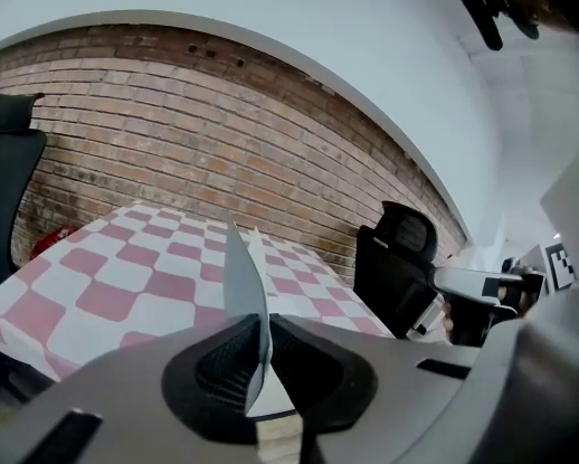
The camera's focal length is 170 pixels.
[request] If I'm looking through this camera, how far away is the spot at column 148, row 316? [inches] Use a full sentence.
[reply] The z-distance from the camera to the spot at column 148, row 316 is 6.7 in.
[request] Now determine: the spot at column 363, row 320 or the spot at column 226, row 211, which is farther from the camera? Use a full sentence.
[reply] Comparing the spot at column 363, row 320 with the spot at column 226, row 211, the object at greater depth is the spot at column 226, row 211.
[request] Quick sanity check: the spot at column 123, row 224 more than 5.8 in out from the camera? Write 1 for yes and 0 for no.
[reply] 1
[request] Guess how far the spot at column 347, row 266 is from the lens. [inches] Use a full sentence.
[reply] The depth of the spot at column 347, row 266 is 39.6 in.
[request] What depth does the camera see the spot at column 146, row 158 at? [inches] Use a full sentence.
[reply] In camera coordinates, the spot at column 146, row 158 has a depth of 17.9 in.
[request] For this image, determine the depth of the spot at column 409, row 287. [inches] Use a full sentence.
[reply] From the lens, the spot at column 409, row 287 is about 21.1 in away.
